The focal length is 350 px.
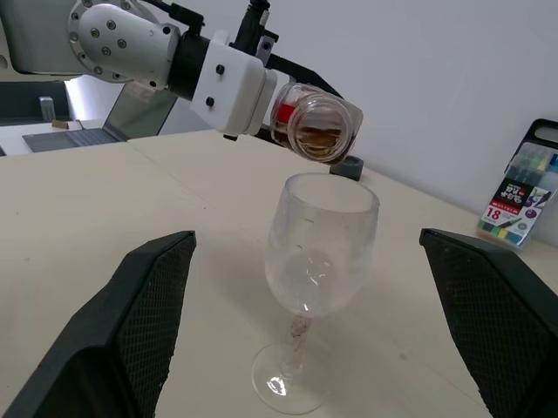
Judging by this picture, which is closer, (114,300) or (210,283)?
(114,300)

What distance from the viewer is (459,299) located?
0.274 ft

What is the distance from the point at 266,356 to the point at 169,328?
9.23 inches

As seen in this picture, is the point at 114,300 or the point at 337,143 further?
the point at 337,143

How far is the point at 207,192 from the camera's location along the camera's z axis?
0.546 metres

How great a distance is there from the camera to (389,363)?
301 millimetres

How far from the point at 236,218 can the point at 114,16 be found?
308 millimetres

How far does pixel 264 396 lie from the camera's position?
0.261 meters

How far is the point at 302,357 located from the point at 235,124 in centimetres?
20.5

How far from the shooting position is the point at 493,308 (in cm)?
7.1

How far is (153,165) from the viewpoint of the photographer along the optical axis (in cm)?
60.5

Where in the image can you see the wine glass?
(322,232)

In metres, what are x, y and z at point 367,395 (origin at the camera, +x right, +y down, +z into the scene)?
(0.074, 0.150, 0.272)

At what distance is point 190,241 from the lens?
99 mm

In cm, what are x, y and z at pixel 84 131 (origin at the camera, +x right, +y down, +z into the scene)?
(-50.7, -20.8, 90.9)

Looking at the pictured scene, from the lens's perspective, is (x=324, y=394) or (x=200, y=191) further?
(x=200, y=191)

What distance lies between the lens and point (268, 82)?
0.206 meters

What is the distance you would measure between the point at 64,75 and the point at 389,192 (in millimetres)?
548
